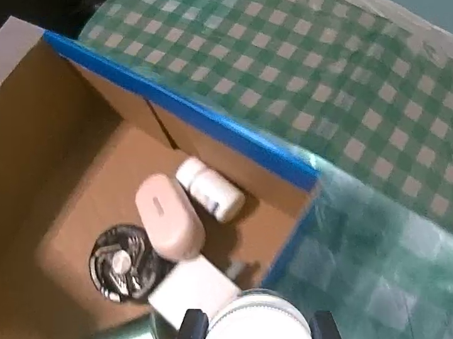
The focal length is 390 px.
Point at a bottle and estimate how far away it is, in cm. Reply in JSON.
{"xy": [222, 199], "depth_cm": 27.0}
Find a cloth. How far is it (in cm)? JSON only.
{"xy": [232, 32], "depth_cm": 73.8}
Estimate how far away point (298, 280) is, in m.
0.281
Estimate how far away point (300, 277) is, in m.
0.281
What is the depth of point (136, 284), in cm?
26.0
